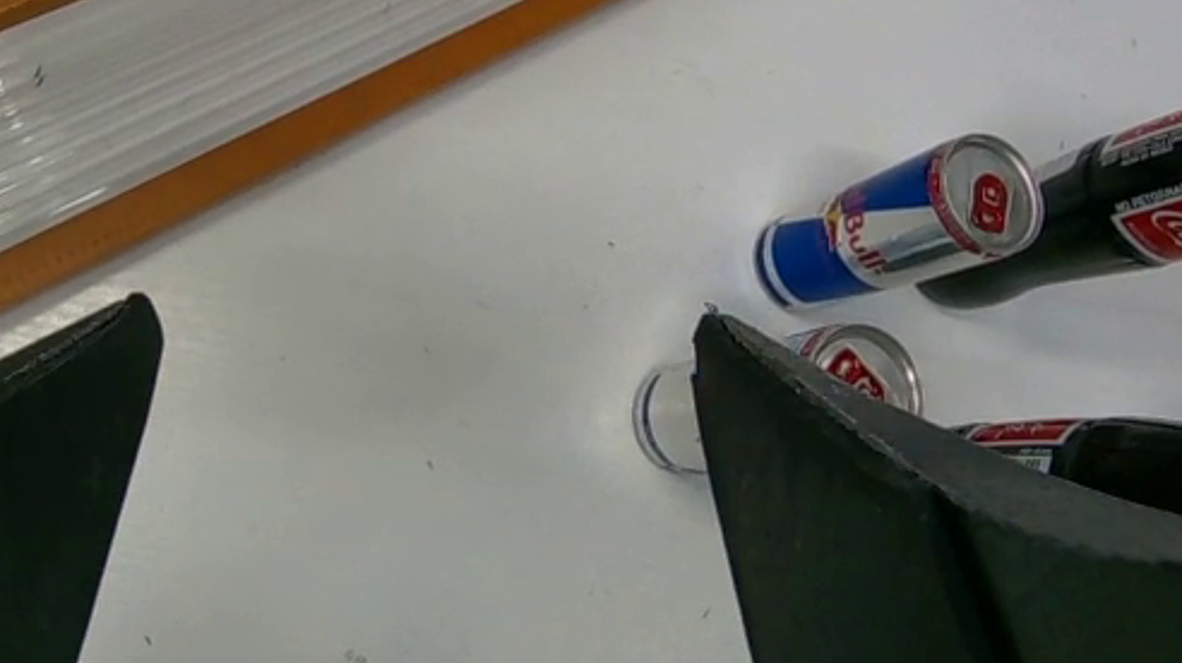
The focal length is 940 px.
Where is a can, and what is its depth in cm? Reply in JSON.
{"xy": [952, 210], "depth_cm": 37.5}
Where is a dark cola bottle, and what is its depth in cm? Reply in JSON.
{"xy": [1132, 200], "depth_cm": 40.2}
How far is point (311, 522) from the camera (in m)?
0.395
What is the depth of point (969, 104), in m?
0.575
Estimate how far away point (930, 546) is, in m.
0.075
